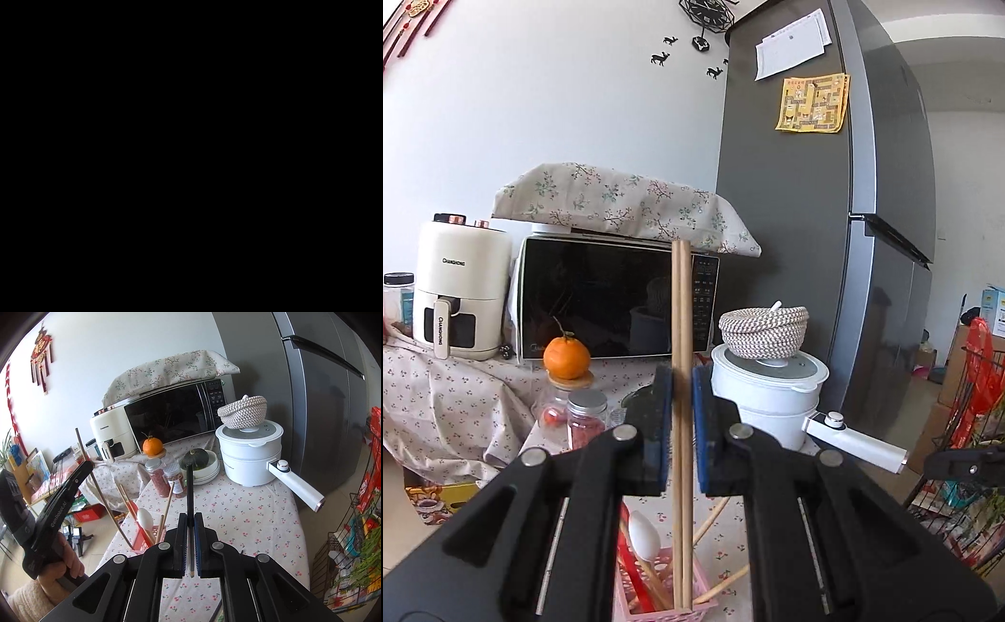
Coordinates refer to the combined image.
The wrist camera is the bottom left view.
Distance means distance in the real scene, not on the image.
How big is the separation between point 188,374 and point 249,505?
1.782 feet

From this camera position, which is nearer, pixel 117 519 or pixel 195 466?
pixel 195 466

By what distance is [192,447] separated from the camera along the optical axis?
2.423 feet

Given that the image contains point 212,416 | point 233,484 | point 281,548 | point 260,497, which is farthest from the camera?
point 212,416

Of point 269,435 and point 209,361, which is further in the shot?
point 209,361

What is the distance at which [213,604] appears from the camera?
9.00 inches

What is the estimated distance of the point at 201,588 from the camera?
267mm

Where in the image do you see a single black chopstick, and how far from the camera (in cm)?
[189,489], 13.3 cm

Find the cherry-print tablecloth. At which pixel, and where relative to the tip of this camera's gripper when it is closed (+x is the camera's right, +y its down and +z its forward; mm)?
(250, 517), offset (170, 73, 265)

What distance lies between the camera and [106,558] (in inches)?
14.70

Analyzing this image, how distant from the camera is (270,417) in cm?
56.1

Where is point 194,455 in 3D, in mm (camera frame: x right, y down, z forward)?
(11, -89, 544)

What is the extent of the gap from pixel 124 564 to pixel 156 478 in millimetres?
455

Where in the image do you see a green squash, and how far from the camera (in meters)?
(198, 461), 0.537 meters

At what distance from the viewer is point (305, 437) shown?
0.39 metres

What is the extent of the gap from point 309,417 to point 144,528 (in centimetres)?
60.2

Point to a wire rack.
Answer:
(353, 527)

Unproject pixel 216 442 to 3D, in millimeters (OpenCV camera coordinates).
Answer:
(132, -192, 742)

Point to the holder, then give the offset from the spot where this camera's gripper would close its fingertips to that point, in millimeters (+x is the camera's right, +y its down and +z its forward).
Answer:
(140,539), offset (-126, 110, 195)

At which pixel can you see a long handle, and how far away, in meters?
(300, 487), 0.294 meters

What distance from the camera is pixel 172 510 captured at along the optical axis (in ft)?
1.63

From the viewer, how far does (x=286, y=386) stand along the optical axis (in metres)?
0.37

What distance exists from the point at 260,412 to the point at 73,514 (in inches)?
56.17
